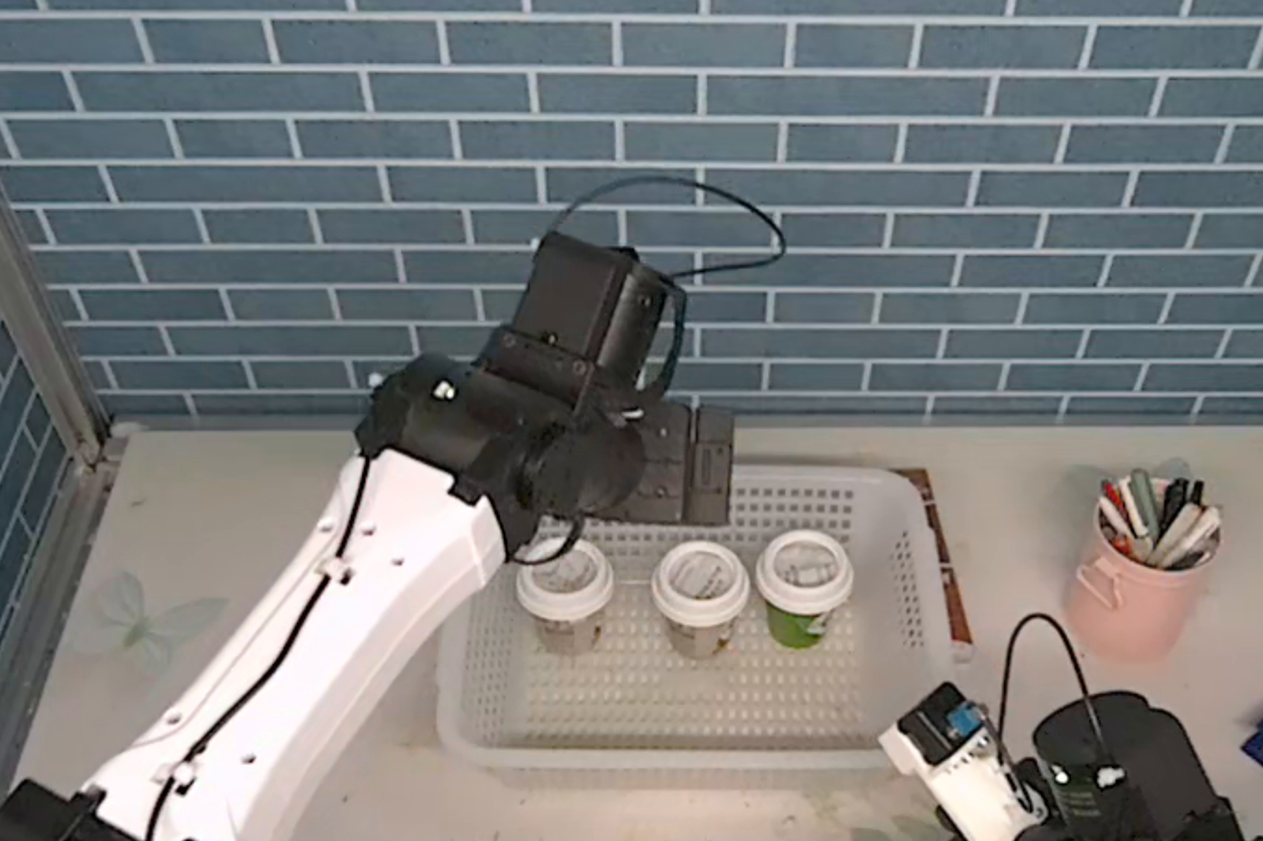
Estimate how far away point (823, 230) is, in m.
1.097
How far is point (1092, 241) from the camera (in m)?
1.125
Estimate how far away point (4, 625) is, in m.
1.142
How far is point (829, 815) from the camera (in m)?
0.984
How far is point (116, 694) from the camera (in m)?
1.052
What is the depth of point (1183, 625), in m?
1.076
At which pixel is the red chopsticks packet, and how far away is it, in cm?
(957, 605), 109.7 cm
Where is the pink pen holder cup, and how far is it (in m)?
(1131, 601), 1.014 m
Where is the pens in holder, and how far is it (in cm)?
(1165, 521), 103.9 cm
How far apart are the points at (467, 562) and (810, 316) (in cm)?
68.2
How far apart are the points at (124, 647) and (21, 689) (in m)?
0.087
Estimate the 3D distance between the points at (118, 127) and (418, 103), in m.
0.229
